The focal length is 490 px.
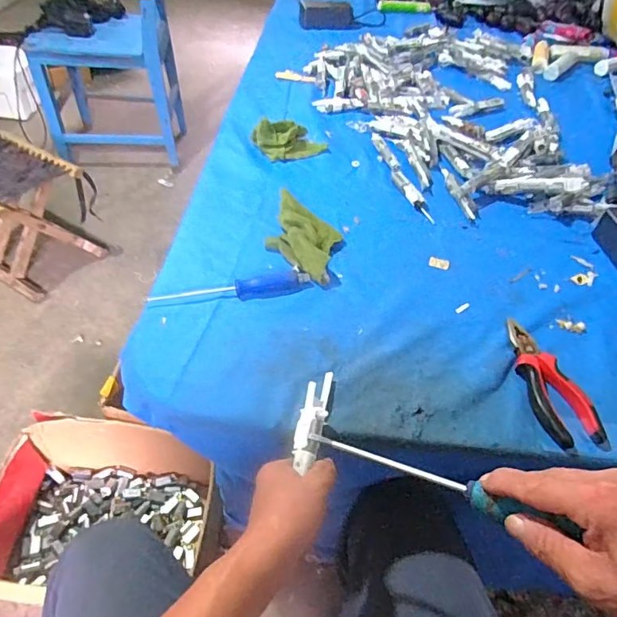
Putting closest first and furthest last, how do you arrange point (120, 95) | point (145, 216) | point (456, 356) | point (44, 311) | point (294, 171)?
point (456, 356)
point (294, 171)
point (44, 311)
point (145, 216)
point (120, 95)

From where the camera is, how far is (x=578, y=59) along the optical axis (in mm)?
1162

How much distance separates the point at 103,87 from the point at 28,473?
188.4cm

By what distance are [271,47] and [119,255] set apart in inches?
30.96

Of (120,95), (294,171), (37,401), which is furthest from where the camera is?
(120,95)

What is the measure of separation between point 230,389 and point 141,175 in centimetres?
155.6

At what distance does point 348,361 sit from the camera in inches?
20.39

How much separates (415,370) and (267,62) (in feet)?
2.712

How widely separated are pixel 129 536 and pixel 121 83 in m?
2.334

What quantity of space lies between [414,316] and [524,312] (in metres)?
0.136

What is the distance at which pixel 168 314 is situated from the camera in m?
0.544

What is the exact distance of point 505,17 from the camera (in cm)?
134.2

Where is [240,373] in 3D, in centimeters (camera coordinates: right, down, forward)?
(-7.1, 6.8, 50.2)

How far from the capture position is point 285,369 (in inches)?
19.96

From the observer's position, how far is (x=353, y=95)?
95.2cm

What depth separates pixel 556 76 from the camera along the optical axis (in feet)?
3.599

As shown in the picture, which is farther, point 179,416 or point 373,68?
point 373,68

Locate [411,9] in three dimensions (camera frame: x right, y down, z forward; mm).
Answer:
(287, -826, 1379)

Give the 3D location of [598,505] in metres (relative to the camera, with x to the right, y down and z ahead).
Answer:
(0.163, 0.111, 0.272)

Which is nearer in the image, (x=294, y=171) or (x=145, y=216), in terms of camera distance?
(x=294, y=171)

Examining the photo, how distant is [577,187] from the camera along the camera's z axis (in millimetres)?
715

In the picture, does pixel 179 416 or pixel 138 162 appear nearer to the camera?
pixel 179 416

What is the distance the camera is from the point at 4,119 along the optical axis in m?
2.098
